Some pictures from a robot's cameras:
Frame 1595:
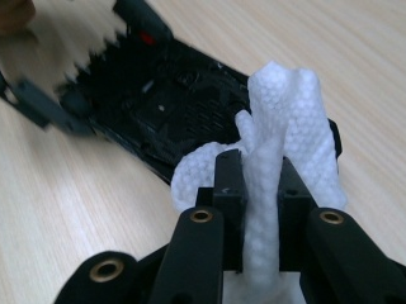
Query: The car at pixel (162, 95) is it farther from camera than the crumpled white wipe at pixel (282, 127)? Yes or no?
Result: yes
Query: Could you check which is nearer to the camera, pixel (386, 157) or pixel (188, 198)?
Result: The nearer one is pixel (188, 198).
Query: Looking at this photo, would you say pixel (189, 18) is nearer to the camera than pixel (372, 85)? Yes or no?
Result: no
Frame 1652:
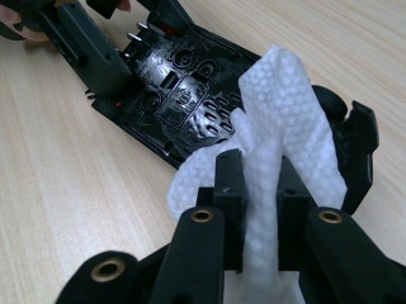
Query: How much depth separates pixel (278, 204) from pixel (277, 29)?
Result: I'd say 0.138 metres.
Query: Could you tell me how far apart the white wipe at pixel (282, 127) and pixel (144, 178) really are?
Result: About 0.085 metres, straight-line.
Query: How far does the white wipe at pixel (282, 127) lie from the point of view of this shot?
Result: That's 0.093 metres.
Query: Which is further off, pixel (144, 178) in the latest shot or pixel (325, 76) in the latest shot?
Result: It's pixel (325, 76) in the latest shot.
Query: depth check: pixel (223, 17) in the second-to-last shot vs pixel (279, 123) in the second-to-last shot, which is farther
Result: Probably pixel (223, 17) in the second-to-last shot.
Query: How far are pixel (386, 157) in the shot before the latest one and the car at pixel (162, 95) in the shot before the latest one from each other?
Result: 0.129 metres
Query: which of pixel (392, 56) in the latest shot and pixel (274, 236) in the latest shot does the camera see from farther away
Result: Pixel (392, 56) in the latest shot sits farther back.
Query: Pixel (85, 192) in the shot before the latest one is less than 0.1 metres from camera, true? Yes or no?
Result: no
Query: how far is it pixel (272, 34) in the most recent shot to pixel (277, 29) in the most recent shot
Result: About 0.008 metres, straight-line.
